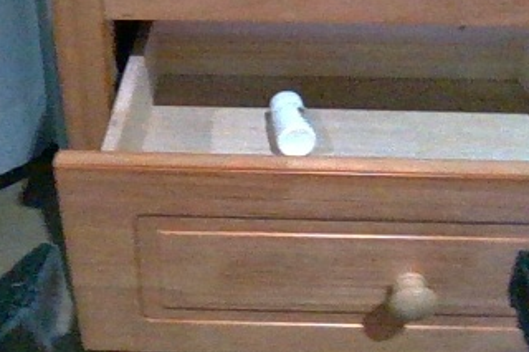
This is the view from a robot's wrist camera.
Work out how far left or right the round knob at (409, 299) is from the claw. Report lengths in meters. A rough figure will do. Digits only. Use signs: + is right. +0.10
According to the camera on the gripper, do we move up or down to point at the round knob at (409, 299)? down
